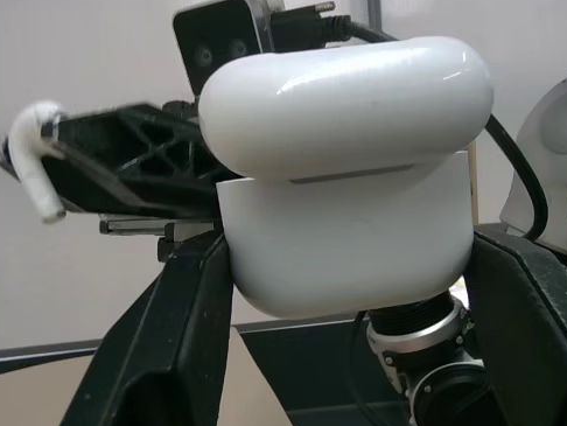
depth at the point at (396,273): 0.091 m
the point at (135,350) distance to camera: 0.064 m
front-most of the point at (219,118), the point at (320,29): the point at (219,118)
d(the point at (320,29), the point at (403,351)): 0.203 m
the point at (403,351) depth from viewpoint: 0.287 m
